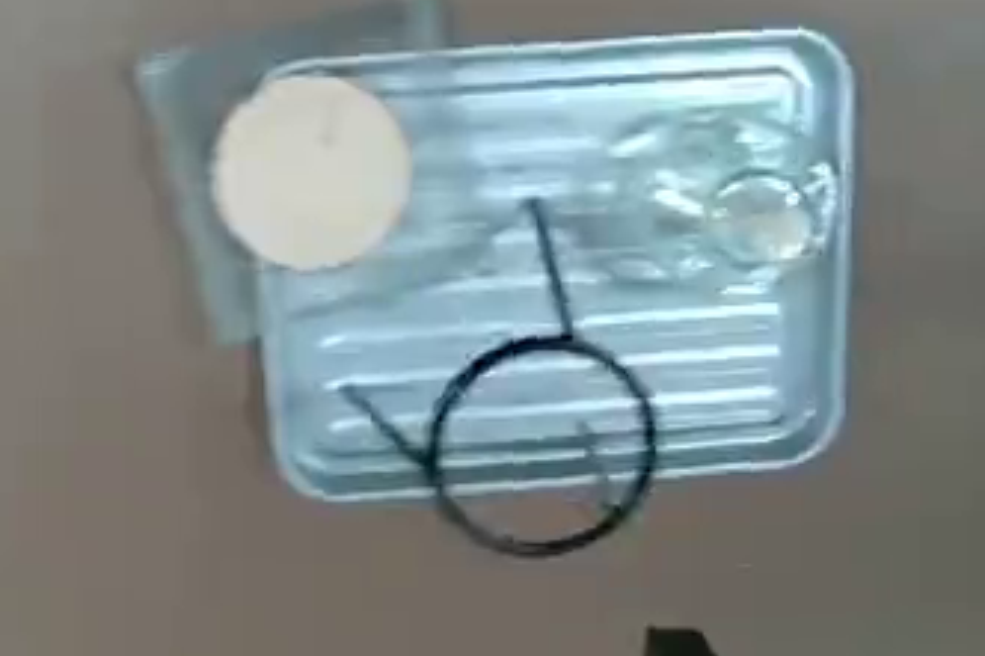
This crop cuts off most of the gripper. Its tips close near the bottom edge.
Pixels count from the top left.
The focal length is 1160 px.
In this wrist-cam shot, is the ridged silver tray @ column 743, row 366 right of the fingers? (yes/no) yes
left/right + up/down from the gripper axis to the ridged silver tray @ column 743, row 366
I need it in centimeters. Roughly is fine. The gripper should go 17cm right and 4cm down.
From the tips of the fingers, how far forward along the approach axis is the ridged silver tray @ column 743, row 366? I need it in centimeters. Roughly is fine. 37cm from the fingertips.
